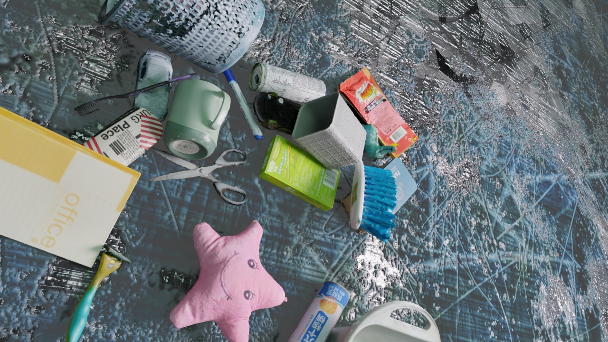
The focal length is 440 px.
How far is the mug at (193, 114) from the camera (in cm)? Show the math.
Edge pixels: (207, 81), (182, 158)
Real size ~ 12.8 cm
Size in pixels = sqrt((207 - 182)**2 + (158 - 81)**2) = 81 px
Distance = focal length * real size / size in pixels = 440 * 12.8 / 81 = 69.5 cm
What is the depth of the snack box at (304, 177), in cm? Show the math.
Edge pixels: (266, 153), (336, 191)
Real size ~ 15.2 cm
Size in pixels = sqrt((336 - 266)**2 + (191 - 153)**2) = 80 px
Distance = focal length * real size / size in pixels = 440 * 15.2 / 80 = 83.6 cm
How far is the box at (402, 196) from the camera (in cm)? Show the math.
Edge pixels: (343, 209), (407, 169)
Real size ~ 15.6 cm
Size in pixels = sqrt((407 - 343)**2 + (209 - 169)**2) = 75 px
Distance = focal length * real size / size in pixels = 440 * 15.6 / 75 = 91.5 cm
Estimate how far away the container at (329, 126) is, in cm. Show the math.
Edge pixels: (330, 93), (330, 169)
Real size ~ 14.0 cm
Size in pixels = 169 - 93 = 76 px
Distance = focal length * real size / size in pixels = 440 * 14.0 / 76 = 81.1 cm
